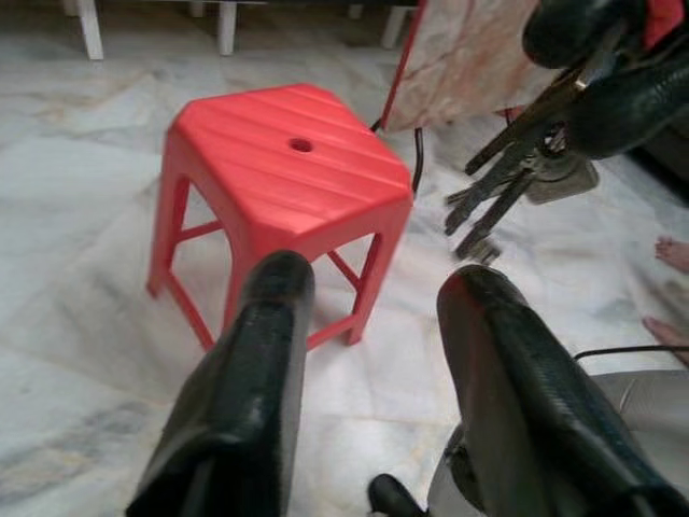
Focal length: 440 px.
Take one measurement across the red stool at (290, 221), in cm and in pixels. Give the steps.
True size ≈ 38.7 cm
Opposite edges: (158, 205), (400, 235)
Size in the image = √((400 − 158)² + (235 − 205)²) = 244 px
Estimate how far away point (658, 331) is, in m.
1.26
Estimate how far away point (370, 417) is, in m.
0.85
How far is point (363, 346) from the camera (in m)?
0.94
